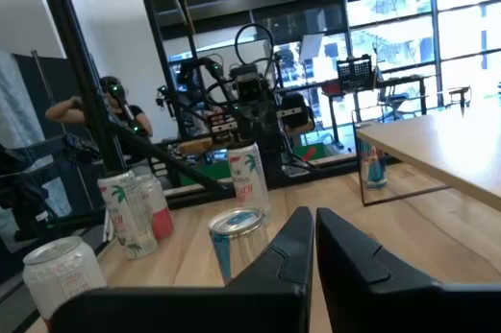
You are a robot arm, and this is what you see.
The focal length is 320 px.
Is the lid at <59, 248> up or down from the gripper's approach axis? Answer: Down.
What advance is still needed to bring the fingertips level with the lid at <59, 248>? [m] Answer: About 0.186 meters.
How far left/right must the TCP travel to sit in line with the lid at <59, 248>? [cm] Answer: 25.7 centimeters to the left.
